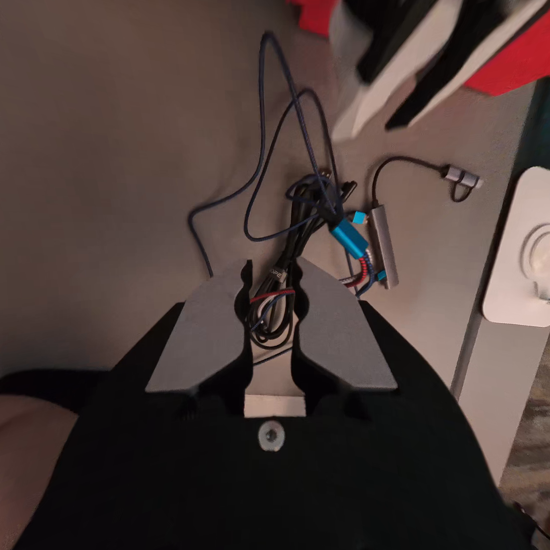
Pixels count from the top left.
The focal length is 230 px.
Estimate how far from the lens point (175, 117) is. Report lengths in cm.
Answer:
Its depth is about 22.3 centimetres.
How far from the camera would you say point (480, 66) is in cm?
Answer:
Close to 14.3 centimetres.
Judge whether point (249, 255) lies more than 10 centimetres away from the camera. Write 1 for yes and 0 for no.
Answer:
1
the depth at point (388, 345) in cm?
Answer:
Maybe 7.6 centimetres.
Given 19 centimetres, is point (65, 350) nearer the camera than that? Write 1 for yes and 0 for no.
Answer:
0
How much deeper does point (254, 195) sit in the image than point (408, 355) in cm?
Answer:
17.6 centimetres behind.
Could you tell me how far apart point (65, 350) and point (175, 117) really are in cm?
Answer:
Close to 25.8 centimetres.
